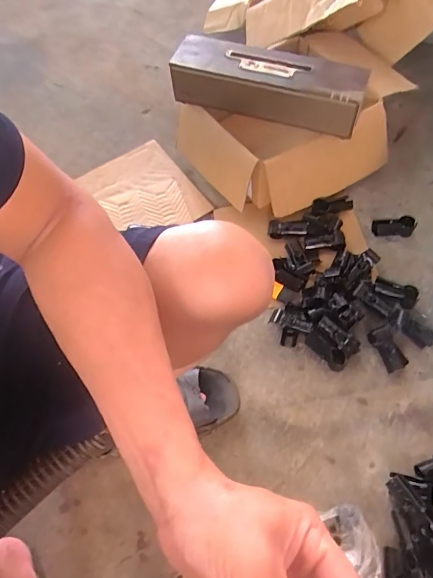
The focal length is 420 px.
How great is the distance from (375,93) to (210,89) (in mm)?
374

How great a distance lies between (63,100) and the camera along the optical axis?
132.1cm

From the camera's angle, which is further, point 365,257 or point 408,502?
point 365,257

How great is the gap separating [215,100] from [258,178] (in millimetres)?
200

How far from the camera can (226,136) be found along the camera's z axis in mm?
898

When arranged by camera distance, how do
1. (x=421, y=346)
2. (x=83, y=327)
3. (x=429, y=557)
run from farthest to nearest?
(x=421, y=346) → (x=429, y=557) → (x=83, y=327)

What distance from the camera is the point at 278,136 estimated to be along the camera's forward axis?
0.888 metres

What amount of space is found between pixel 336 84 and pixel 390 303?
1.434 feet

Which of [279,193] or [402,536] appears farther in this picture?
[279,193]

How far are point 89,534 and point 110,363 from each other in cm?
48.5

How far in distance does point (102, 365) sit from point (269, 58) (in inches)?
30.65

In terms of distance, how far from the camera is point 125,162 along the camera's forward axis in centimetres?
107.2

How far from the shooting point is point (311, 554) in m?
0.254

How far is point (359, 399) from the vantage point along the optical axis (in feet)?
2.365

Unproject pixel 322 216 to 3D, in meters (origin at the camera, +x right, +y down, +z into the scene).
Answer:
(0.223, -0.152, 0.880)

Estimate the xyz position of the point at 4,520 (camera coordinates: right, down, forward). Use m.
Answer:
(-0.244, 0.268, 0.490)

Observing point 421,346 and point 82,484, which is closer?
point 82,484

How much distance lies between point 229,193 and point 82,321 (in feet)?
2.304

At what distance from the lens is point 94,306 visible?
12.53 inches

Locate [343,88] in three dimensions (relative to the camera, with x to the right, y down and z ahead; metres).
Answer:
(0.247, -0.389, 0.819)

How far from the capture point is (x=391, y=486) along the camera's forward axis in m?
0.630

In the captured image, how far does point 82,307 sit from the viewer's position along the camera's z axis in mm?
318

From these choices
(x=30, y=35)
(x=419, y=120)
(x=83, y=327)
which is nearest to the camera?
(x=83, y=327)
